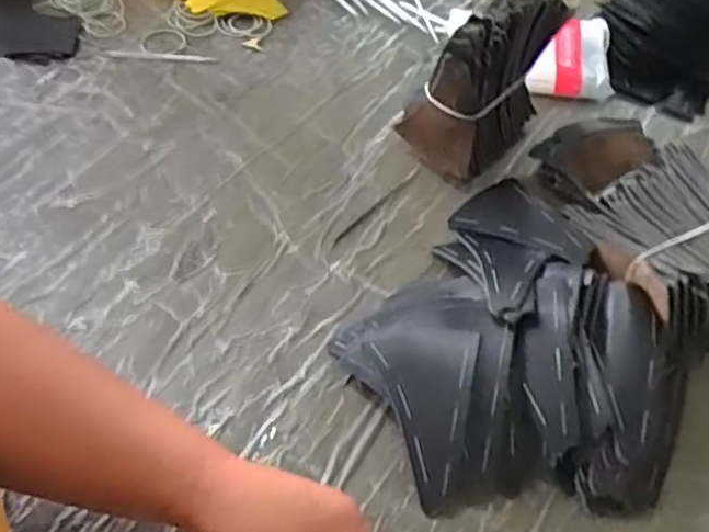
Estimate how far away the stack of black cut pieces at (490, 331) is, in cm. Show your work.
Edges: (412, 285), (647, 511)
True size ≈ 24.7 cm
Apparent size = √((647 − 412)² + (511 − 285)²) = 326 px
Focal length ≈ 700 px
Depth = focal length × true size ÷ apparent size = 700 × 24.7 ÷ 326 = 53.0 cm
